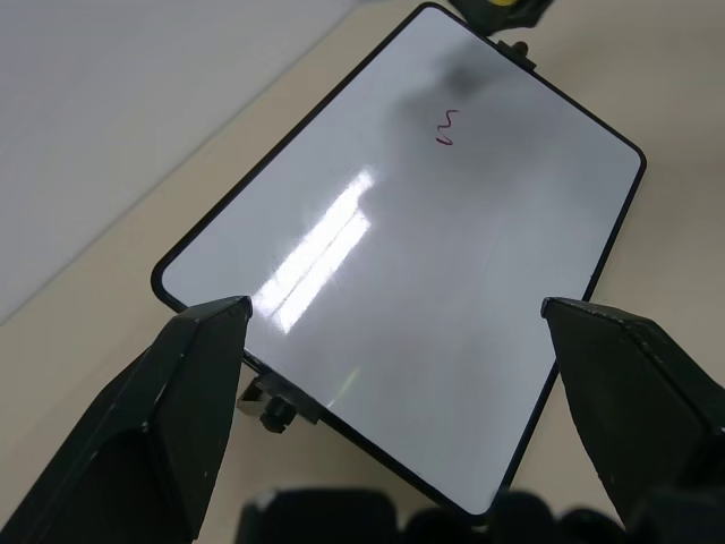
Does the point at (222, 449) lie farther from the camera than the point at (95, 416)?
yes
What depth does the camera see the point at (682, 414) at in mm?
62 mm
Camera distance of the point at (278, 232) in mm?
192 mm
